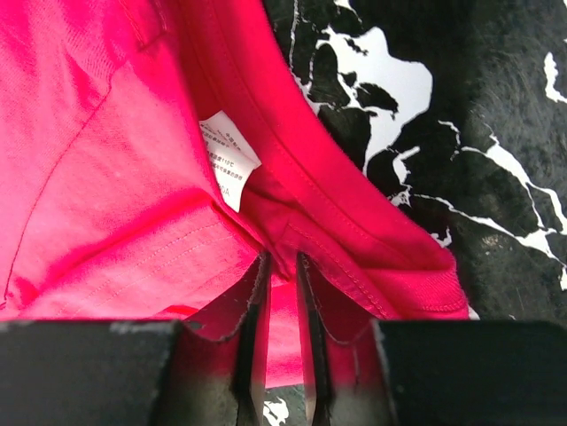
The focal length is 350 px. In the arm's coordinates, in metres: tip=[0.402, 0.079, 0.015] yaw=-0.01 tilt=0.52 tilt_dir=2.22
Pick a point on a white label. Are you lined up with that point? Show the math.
White label: pixel (233, 159)
Spot straight below the gripper: (282, 262)
Offset right in the image ≈ -0.013 m
Offset up in the image ≈ 0.048 m
Image right, in the arm's axes = (cos(yaw), sin(yaw)) = (cos(-0.01), sin(-0.01)) = (1.000, -0.010)
Image up, in the arm's axes = (-sin(yaw), cos(yaw)) = (0.010, 1.000)
Move = offset right · image right + offset up · image up = -0.013 · (1.000, -0.010) + 0.048 · (0.010, 1.000) = (-0.013, 0.048) m
Target = tip + move = (0.402, 0.079) + (-0.013, 0.048) = (0.389, 0.127) m
Distance to move = √((-0.013)² + 0.048²) = 0.050 m
Lined up (within 0.02 m)? 0.050 ≥ 0.02, so no
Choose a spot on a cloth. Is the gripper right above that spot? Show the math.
Cloth: pixel (120, 228)
Spot straight below the gripper: (282, 262)
Offset right in the image ≈ -0.077 m
Offset up in the image ≈ 0.008 m
Image right, in the arm's axes = (cos(yaw), sin(yaw)) = (cos(-0.01), sin(-0.01)) = (1.000, -0.010)
Image up, in the arm's axes = (-sin(yaw), cos(yaw)) = (0.010, 1.000)
Move = offset right · image right + offset up · image up = -0.077 · (1.000, -0.010) + 0.008 · (0.010, 1.000) = (-0.077, 0.009) m
Target = tip + move = (0.402, 0.079) + (-0.077, 0.009) = (0.325, 0.088) m
Distance to move = √((-0.077)² + 0.009²) = 0.078 m
Lined up (within 0.02 m)? 0.078 ≥ 0.02, so no
